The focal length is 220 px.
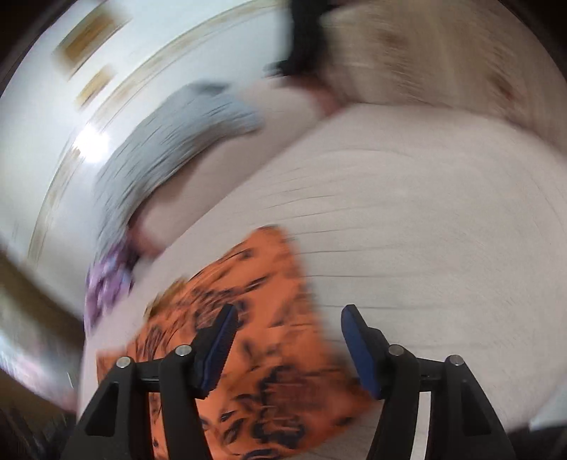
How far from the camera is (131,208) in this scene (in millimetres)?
489

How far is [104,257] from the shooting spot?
507mm

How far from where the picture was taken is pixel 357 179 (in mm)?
294

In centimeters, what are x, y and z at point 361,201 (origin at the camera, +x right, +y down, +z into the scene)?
(9.5, -6.2, 26.3)

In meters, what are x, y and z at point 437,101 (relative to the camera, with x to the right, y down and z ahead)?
(0.329, -0.324, 0.304)

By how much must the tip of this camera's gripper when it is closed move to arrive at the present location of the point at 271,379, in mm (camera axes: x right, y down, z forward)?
(-13, 65, 19)

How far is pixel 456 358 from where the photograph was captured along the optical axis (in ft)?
0.199

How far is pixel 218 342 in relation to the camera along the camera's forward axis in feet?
0.284

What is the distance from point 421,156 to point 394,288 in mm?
212

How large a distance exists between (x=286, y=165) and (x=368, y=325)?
0.391 metres

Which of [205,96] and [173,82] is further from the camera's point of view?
[173,82]

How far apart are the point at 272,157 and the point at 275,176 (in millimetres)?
147

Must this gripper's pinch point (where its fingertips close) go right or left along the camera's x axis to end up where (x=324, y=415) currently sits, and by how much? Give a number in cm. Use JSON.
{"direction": "right", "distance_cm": 2.3}

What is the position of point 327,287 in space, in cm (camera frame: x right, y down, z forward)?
(4.0, 3.8, 21.3)

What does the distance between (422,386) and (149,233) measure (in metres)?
0.698

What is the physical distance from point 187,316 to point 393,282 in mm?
232

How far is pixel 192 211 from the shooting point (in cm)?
57.5

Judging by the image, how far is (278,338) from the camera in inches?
6.64

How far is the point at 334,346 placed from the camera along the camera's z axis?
6.64 inches

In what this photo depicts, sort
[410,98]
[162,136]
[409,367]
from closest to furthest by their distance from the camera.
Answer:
[409,367], [410,98], [162,136]

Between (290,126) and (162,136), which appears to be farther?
(290,126)

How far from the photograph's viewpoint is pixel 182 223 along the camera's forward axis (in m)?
0.581

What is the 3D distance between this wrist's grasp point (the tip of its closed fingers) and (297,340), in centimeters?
4.7

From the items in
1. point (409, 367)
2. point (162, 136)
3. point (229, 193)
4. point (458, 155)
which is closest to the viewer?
point (409, 367)

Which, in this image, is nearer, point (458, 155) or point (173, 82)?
point (458, 155)

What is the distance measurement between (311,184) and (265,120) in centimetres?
30.8

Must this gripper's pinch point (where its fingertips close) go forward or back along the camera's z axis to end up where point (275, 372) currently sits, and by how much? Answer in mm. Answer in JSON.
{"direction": "forward", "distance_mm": 22}
